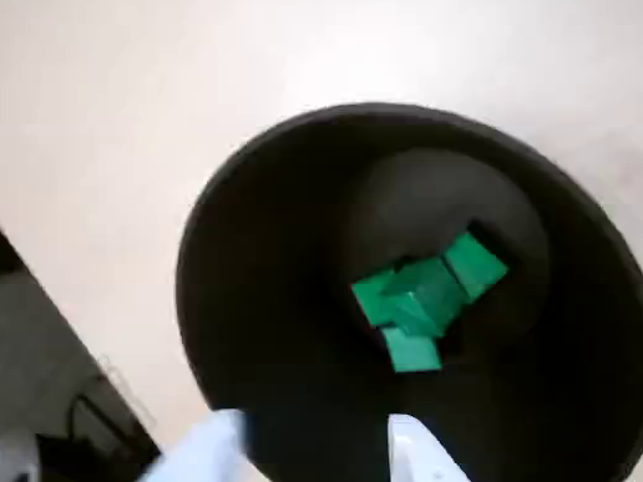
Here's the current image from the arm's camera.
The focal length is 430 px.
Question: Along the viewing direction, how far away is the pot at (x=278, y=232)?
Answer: Approximately 20.3cm.

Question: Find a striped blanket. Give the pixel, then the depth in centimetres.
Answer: Not in this picture.

